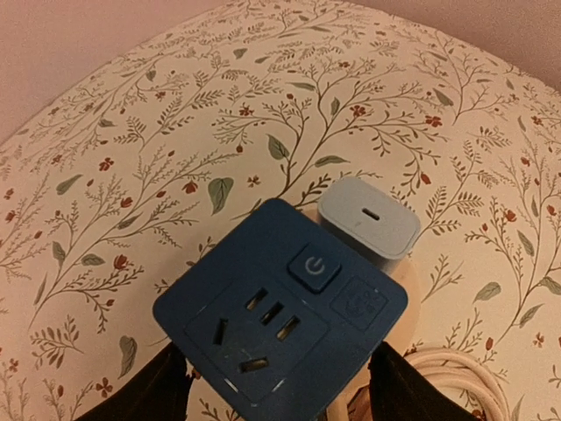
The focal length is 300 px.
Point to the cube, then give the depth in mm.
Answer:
(280, 316), 84 mm

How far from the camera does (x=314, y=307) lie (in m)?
0.084

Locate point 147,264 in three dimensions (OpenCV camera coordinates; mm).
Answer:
(-89, 40, 189)

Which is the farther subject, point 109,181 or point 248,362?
point 109,181

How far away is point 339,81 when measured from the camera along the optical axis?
0.970 ft

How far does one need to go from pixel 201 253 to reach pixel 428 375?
0.527ft

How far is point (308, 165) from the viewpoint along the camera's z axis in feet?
0.753

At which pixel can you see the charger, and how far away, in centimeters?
[368,218], 11.6 centimeters

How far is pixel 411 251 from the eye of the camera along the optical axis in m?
0.182

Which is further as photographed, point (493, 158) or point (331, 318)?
point (493, 158)

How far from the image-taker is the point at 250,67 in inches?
12.71

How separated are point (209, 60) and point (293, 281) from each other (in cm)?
34.1

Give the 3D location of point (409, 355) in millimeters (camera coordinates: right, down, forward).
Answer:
(75, 85, 145)

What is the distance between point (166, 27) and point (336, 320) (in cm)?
53.2

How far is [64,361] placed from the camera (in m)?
0.148

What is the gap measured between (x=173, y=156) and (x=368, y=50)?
27.6cm

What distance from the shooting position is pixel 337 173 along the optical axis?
8.79 inches

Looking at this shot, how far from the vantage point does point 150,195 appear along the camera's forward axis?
224 mm

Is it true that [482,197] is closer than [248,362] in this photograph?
No
